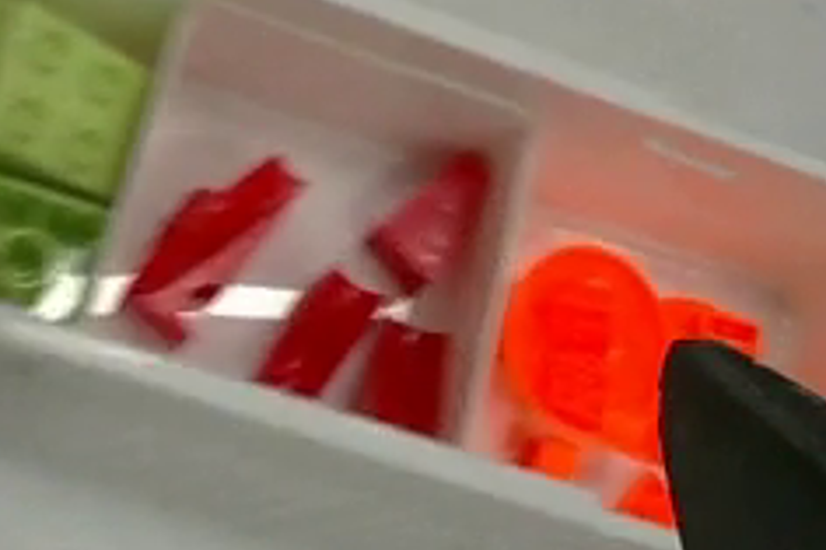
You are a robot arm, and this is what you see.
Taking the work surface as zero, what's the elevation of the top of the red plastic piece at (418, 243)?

0.6 inches.

